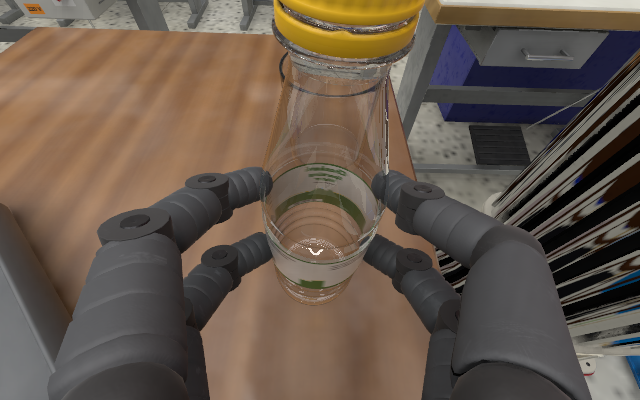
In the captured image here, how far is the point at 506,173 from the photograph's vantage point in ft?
3.897

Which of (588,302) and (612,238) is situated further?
(588,302)

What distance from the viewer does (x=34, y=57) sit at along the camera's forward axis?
0.366 metres

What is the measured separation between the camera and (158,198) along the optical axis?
23.9cm

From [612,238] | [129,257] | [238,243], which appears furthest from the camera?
[612,238]

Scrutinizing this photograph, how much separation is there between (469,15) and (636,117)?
40.6cm

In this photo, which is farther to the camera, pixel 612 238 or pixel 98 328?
pixel 612 238

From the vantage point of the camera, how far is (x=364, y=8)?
0.046 meters

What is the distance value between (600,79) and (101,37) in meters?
1.917

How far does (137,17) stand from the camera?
1.078 m

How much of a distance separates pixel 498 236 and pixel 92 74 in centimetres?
47.0

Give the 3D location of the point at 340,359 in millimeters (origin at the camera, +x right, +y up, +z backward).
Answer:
(13, -101, -171)

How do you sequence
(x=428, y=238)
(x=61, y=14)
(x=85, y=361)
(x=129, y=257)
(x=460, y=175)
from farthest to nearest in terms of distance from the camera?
(x=460, y=175), (x=61, y=14), (x=428, y=238), (x=129, y=257), (x=85, y=361)

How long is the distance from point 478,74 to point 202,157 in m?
1.433

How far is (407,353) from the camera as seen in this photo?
0.572 feet

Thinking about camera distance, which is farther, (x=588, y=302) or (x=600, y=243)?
(x=588, y=302)

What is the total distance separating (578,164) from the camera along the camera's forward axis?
1.017 feet

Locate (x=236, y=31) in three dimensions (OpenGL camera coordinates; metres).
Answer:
(-0.635, 1.281, -2.046)

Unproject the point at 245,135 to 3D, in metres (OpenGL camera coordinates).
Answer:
(-0.080, 0.069, -0.289)

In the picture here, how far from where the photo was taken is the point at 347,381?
16.5 cm

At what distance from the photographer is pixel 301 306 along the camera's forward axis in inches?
7.45

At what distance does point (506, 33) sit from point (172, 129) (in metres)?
0.683

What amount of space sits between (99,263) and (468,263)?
9.9cm
